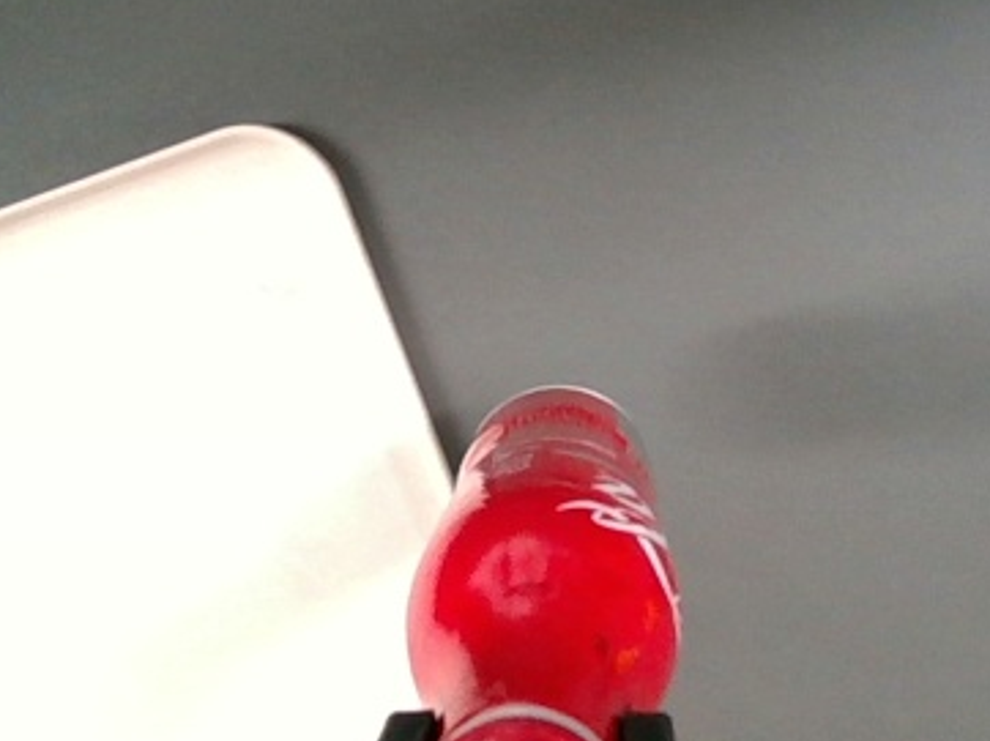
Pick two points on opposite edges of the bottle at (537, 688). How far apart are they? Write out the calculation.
Physical size ~ 3.9 cm
Opposite edges: (419, 687), (665, 690)
Size in pixels = sqrt((665 - 419)**2 + (690 - 687)**2) = 246 px
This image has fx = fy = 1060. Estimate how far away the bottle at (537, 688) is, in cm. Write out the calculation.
Distance from the camera = focal length * physical size / size in pixels = 1060 * 3.9 / 246 = 16.8 cm
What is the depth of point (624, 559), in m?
0.17
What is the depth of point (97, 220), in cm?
39.7
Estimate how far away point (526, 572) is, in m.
0.17
